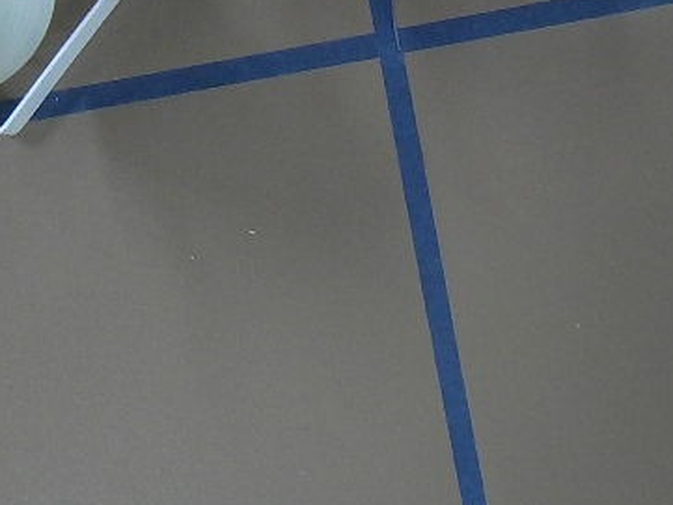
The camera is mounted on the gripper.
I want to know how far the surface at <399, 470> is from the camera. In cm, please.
Depth: 35.5 cm.
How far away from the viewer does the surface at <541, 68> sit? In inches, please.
It's about 13.2 in away.
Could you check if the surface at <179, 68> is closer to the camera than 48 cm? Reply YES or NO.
YES
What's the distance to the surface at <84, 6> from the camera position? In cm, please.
Depth: 34.0 cm.
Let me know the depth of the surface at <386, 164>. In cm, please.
Close to 34.2 cm.
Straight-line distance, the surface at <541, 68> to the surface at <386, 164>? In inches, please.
It comes to 2.8 in.
